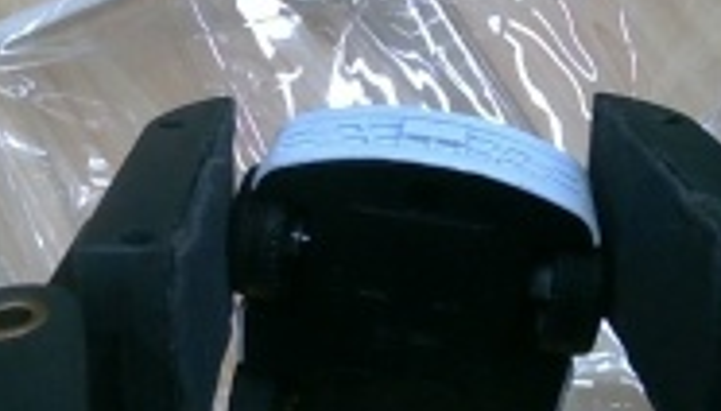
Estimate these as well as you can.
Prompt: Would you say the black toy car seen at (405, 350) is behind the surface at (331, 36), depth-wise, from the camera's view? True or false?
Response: false

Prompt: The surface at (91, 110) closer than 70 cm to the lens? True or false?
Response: true

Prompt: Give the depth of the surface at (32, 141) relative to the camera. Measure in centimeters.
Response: 28.6 cm

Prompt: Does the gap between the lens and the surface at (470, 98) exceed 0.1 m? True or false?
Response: true

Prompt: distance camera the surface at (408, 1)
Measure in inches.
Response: 12.9 in

